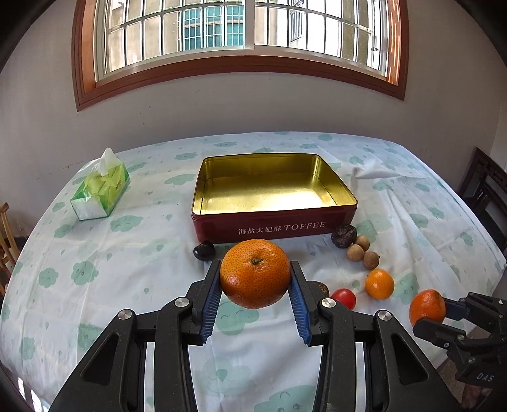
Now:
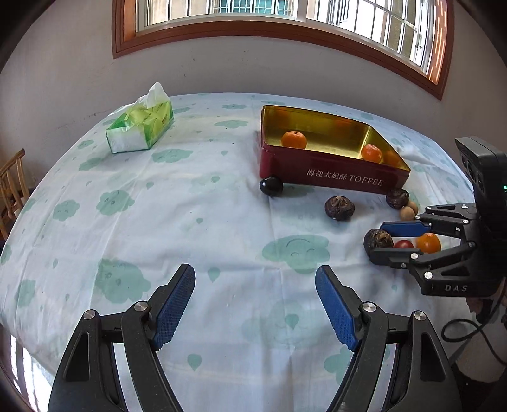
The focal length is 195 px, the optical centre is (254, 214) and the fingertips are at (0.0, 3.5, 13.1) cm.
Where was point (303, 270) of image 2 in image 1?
[231, 332]
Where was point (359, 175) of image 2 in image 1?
[296, 223]
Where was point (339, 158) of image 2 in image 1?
[270, 213]
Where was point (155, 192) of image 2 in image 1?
[113, 263]
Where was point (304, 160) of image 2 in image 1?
[234, 221]
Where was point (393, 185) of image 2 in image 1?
[339, 222]
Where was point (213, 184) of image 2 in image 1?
[157, 253]
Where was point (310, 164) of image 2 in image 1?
[240, 224]
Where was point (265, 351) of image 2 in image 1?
[200, 397]
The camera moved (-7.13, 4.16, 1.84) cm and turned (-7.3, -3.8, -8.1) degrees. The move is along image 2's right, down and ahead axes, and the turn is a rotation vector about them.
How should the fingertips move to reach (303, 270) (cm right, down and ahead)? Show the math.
Same point in image 1: (231, 332)
Lens distortion: too large to triangulate
Estimated depth ≈ 16.9 cm
Right of the camera ≈ 4.4 cm
Down from the camera ≈ 5.1 cm
Offset = (right, down, depth) − fingertips = (4.4, 5.1, 16.9) − (0.0, 3.5, 13.1) = (4.4, 1.6, 3.8) cm
Between the fingers? no
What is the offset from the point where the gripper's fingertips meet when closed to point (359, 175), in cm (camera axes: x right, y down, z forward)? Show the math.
Same point in image 1: (296, 223)
Lens distortion: too large to triangulate
Estimated depth ≈ 23.2 cm
Right of the camera ≈ 14.2 cm
Down from the camera ≈ -5.3 cm
Offset = (right, down, depth) − fingertips = (14.2, -5.3, 23.2) − (0.0, 3.5, 13.1) = (14.2, -8.8, 10.1) cm
Between the fingers? no
